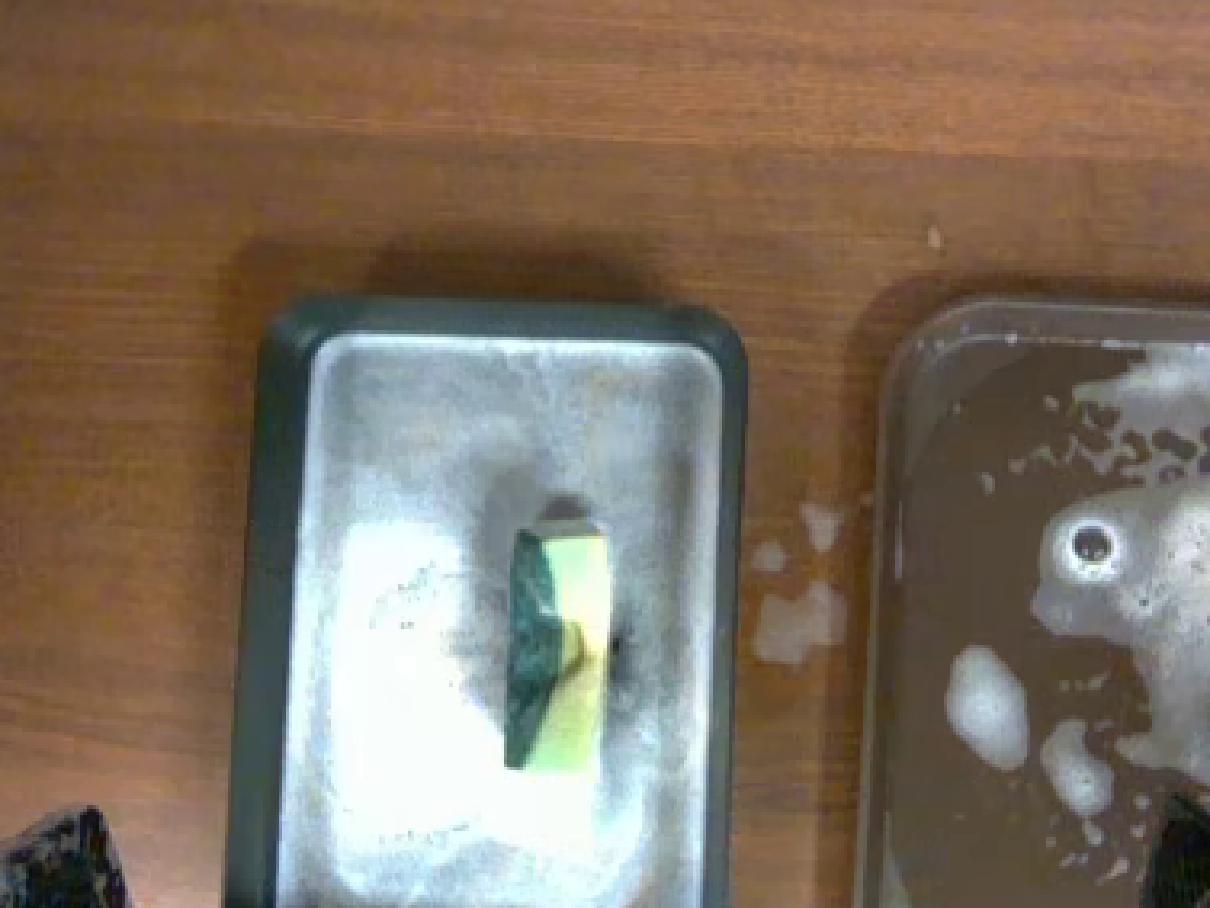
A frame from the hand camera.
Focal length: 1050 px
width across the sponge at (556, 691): 3.6 cm.
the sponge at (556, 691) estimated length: 9.1 cm.
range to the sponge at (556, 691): 37.8 cm.
